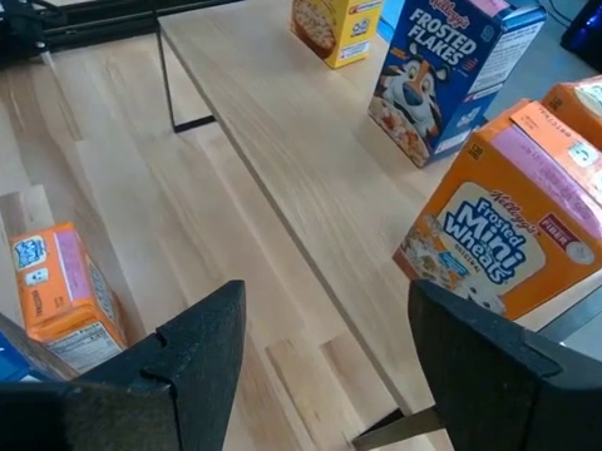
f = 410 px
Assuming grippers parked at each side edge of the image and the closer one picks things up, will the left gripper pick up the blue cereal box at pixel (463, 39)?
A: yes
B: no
B
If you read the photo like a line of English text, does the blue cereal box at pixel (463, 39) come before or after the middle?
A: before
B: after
B
